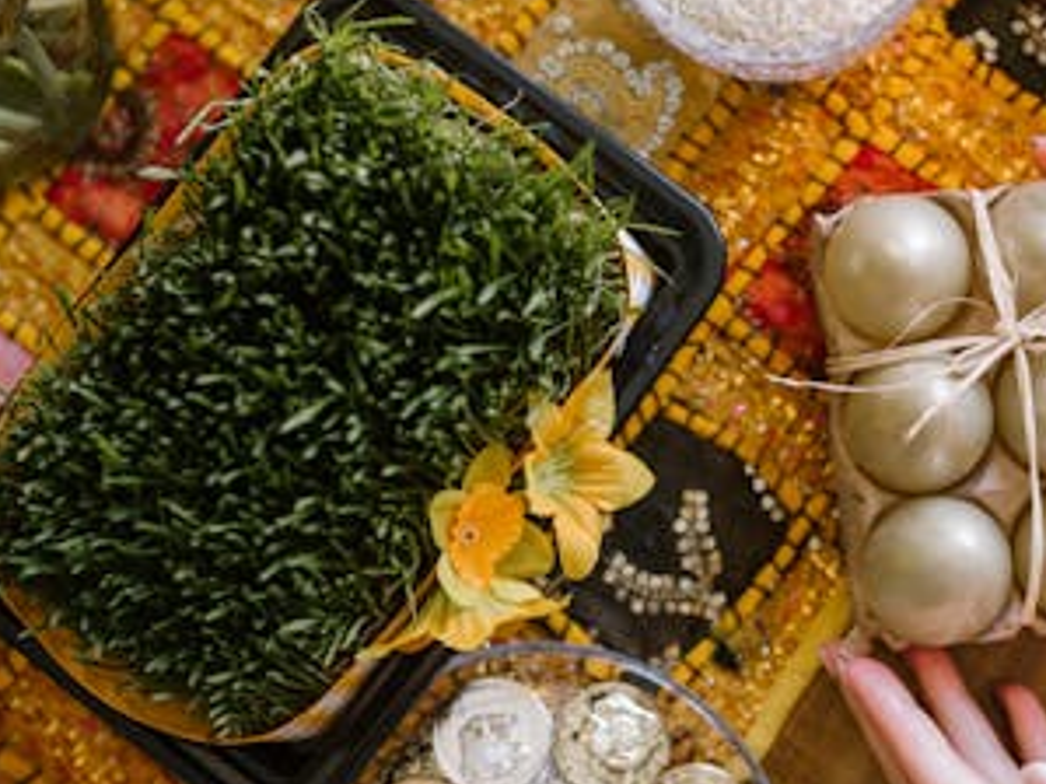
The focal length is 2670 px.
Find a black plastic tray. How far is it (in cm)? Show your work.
Position in the image: (404, 677)
Edge pixels: (166, 768), (592, 124)
Apparent size = sqrt((592 - 166)^2 + (768 - 124)^2) = 772 px
Actual size ≈ 23.4 cm
Depth = focal length * actual size / apparent size = 2670 * 23.4 / 772 = 80.9 cm
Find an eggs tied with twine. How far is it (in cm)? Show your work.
Position in the image: (988, 414)
Edge pixels: (949, 190), (1023, 628)
Apparent size = sqrt((1023 - 949)^2 + (628 - 190)^2) = 444 px
Actual size ≈ 14.1 cm
Depth = focal length * actual size / apparent size = 2670 * 14.1 / 444 = 84.8 cm
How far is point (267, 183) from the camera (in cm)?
72.2
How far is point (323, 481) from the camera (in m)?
0.721
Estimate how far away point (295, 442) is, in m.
0.719
